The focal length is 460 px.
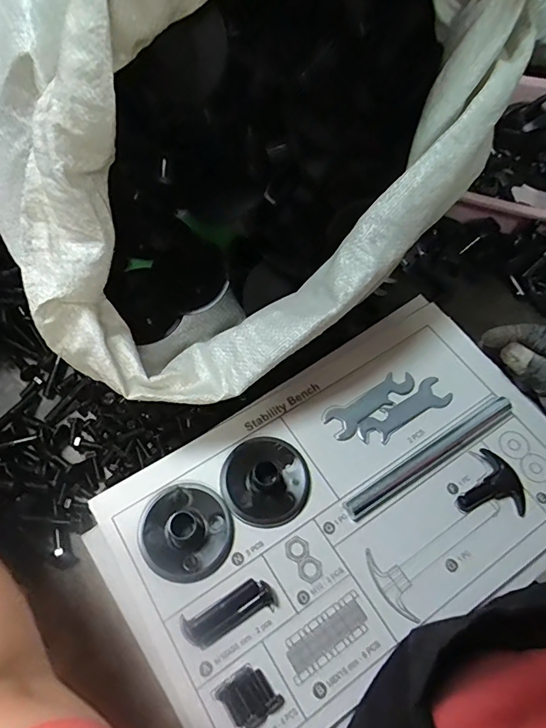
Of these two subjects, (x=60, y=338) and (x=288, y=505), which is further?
(x=288, y=505)

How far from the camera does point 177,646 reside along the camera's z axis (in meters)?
0.32

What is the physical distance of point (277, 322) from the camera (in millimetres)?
357

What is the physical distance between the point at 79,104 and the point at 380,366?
1.030 ft

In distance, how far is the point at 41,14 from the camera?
28.7 cm

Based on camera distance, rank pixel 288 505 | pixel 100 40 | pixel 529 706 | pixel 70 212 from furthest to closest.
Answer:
pixel 288 505 → pixel 70 212 → pixel 100 40 → pixel 529 706

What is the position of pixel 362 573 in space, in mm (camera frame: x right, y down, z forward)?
(69, 161, 354)

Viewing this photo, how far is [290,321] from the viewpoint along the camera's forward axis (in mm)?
354

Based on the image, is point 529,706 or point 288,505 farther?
point 288,505

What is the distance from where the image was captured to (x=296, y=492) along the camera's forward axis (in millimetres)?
379

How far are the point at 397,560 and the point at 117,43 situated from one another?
0.40m

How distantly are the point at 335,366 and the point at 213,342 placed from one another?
13.0 cm

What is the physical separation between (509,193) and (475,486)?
0.40 meters

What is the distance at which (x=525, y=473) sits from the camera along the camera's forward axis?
39.4cm

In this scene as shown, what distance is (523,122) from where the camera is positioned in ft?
1.96

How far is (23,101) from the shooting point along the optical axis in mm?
300

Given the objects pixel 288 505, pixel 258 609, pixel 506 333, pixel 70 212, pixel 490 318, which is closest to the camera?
pixel 70 212

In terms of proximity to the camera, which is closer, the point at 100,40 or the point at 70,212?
the point at 100,40

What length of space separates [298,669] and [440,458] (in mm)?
199

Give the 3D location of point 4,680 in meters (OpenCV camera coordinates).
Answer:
(-0.122, 0.145, 0.207)

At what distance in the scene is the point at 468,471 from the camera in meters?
0.40

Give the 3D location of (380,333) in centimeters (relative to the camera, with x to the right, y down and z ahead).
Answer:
(10.6, -2.9, 45.7)

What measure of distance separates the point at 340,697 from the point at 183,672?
110 mm
